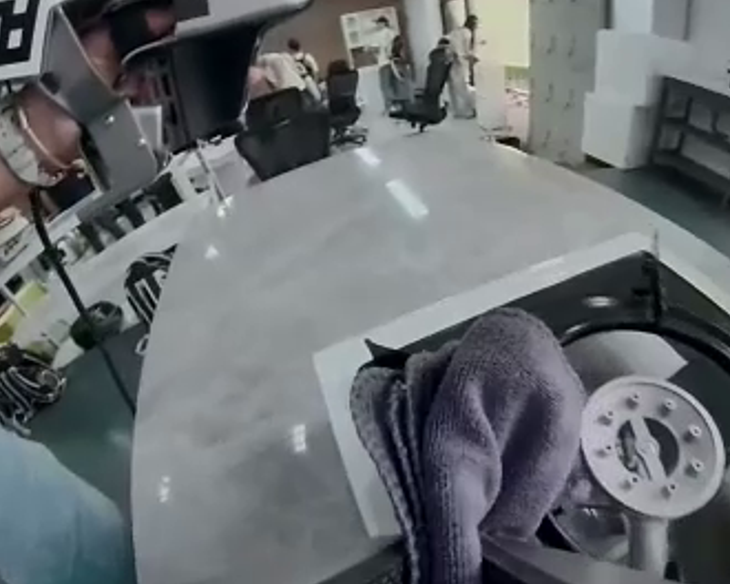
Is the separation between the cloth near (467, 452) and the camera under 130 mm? yes
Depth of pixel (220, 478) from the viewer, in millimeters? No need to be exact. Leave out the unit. 233
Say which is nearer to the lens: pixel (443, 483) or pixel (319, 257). pixel (443, 483)
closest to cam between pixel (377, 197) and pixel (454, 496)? pixel (454, 496)
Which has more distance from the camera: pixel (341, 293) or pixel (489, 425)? pixel (341, 293)
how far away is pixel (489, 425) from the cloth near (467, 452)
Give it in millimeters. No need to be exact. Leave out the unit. 10
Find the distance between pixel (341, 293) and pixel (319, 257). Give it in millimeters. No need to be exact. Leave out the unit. 91
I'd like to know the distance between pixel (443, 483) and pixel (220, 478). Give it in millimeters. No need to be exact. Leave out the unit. 227
